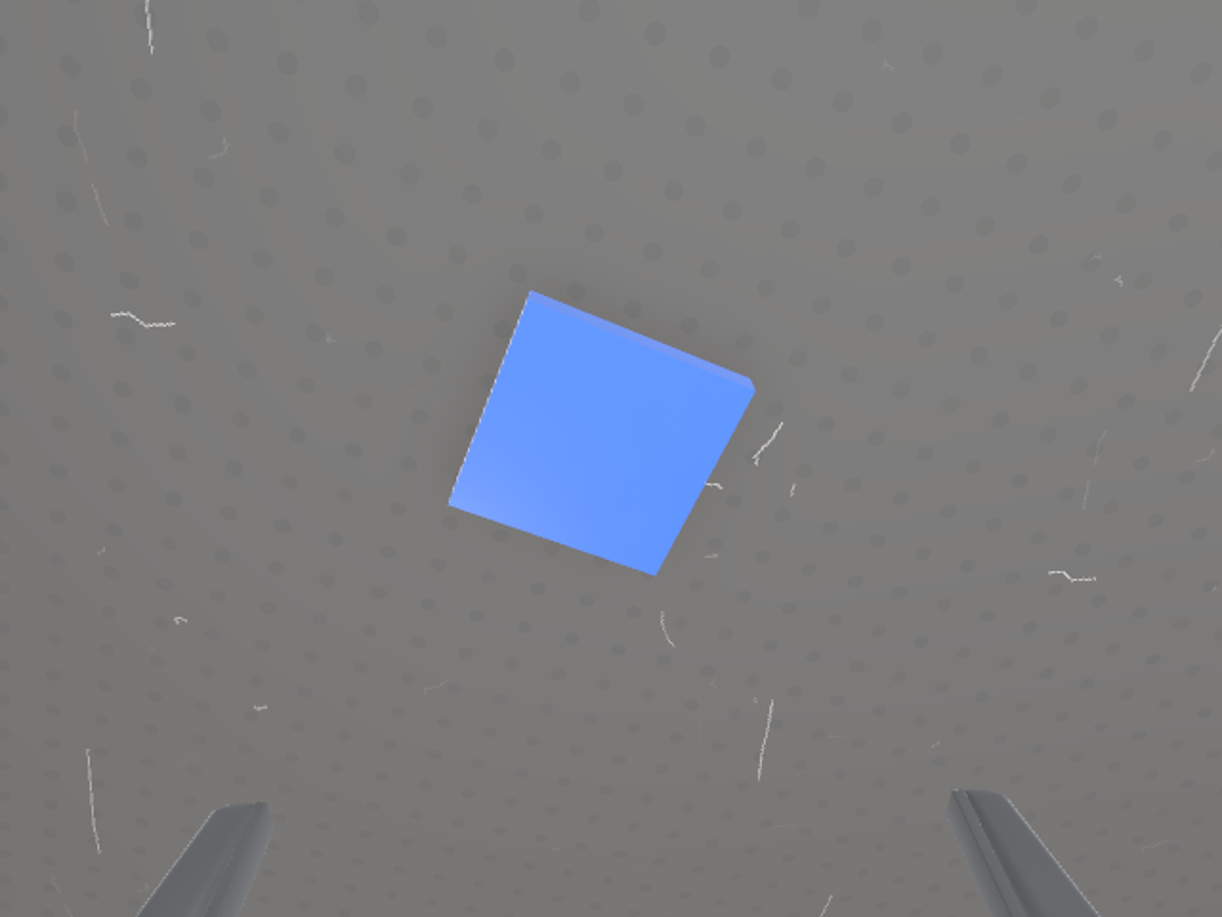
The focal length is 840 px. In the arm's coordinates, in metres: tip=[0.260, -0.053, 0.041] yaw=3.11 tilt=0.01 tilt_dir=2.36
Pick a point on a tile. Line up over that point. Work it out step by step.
Tile: pixel (598, 436)
Where the gripper would land: (601, 447)
Error right in the picture ≈ -0.001 m
Error up in the picture ≈ 0.003 m
Picture right, in the arm's axes = (cos(yaw), sin(yaw)) = (cos(3.11), sin(3.11)) = (-1.000, 0.032)
Picture up, in the arm's axes = (-sin(yaw), cos(yaw)) = (-0.032, -1.000)
Move = error right × picture right + error up × picture up = -0.001 × (-1.000, 0.032) + 0.003 × (-0.032, -1.000) = (0.001, -0.003) m
Target = tip + move = (0.260, -0.053) + (0.001, -0.003) = (0.261, -0.056) m
Distance to move = √(0.001² + (-0.003)²) = 0.003 m
Lined up already (within 0.02 m)? 0.003 < 0.02, so yes
